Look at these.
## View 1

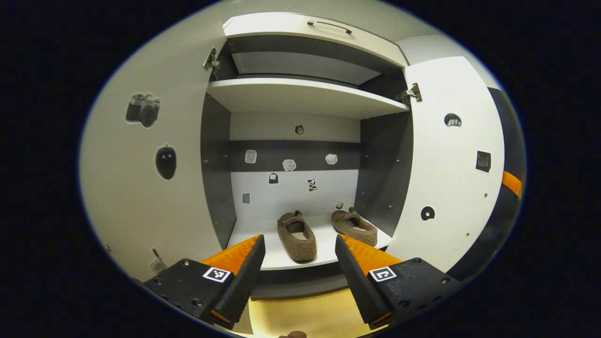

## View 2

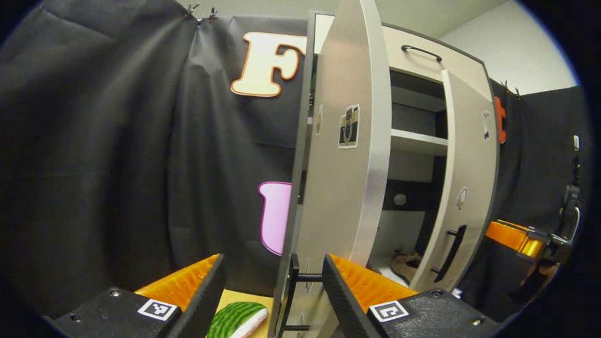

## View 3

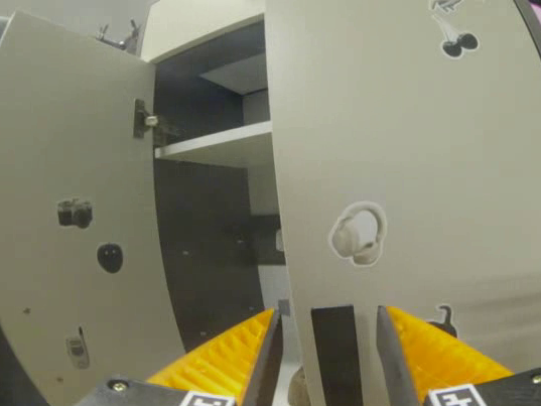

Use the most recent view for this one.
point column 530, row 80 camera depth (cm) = 19.7
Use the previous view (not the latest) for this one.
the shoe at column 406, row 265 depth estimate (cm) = 47.2
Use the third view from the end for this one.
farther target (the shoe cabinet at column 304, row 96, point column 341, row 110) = point column 341, row 110
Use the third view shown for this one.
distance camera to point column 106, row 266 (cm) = 36.3
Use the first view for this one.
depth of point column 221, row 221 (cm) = 32.4
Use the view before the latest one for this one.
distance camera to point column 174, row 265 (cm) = 56.0
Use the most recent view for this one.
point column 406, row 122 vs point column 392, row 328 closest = point column 392, row 328
